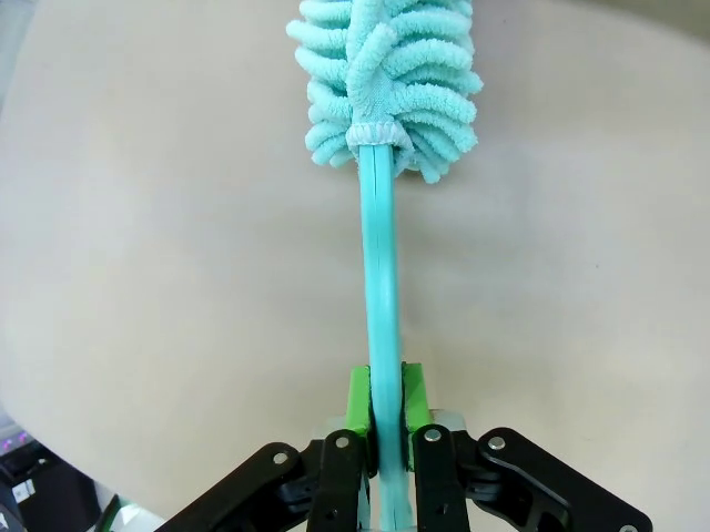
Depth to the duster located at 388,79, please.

About 0.119 m

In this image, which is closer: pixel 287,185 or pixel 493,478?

Pixel 493,478

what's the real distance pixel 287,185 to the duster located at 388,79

About 0.107 m

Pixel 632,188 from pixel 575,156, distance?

About 0.037 m

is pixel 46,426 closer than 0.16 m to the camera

No

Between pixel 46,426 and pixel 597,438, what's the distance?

About 0.453 m

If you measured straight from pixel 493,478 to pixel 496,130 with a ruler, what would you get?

About 0.163 m

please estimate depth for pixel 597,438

About 0.187 m

